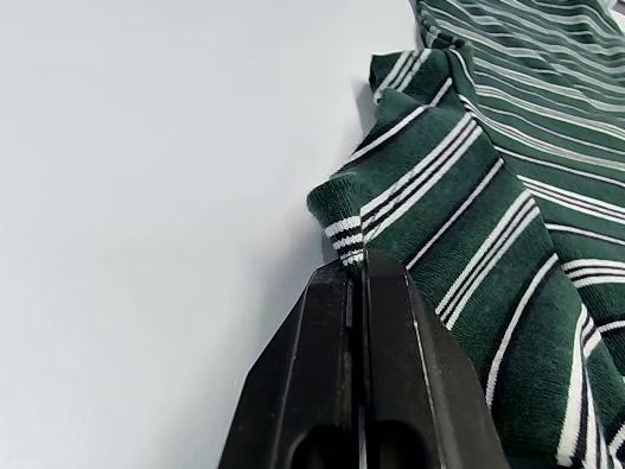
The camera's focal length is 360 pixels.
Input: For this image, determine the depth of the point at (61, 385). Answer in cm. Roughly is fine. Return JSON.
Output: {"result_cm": 9}
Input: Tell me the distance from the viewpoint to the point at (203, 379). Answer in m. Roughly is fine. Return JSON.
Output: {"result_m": 0.09}
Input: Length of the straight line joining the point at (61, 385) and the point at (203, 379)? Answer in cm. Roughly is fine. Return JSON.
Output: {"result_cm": 3}
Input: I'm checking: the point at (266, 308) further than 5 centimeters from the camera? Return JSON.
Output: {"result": true}
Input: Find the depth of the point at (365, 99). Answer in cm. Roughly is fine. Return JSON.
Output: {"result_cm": 19}
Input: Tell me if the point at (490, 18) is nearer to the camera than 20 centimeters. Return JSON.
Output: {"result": false}
